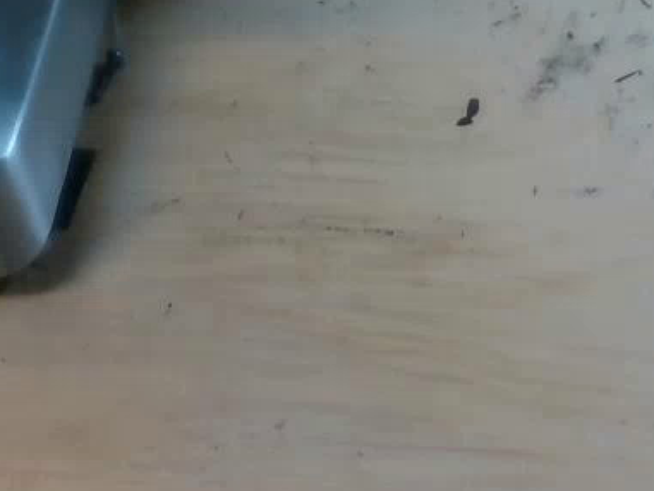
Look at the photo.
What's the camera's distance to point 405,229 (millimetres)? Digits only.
338
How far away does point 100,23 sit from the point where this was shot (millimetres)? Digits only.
386
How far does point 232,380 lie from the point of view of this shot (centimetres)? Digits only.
31.4
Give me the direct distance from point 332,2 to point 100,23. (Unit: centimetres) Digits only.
8.8
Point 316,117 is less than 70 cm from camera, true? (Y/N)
Y
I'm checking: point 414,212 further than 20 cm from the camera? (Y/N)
Y
